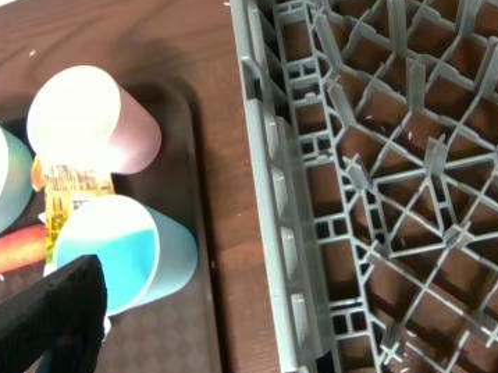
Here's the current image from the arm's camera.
From the camera's view, to reach the grey rack at (475, 120), which way must the pink cup at (88, 116) travel horizontally?
right

To reach the grey rack at (475, 120), which way would the light-blue cup at (143, 245) need to slide across the image, right or left?
right

vertically in the picture, does the light-blue cup at (143, 245) go down or up to reach the grey rack at (475, 120)?
up

To land on the light-blue cup at (143, 245), should the pink cup at (88, 116) move up or down on screen?
down

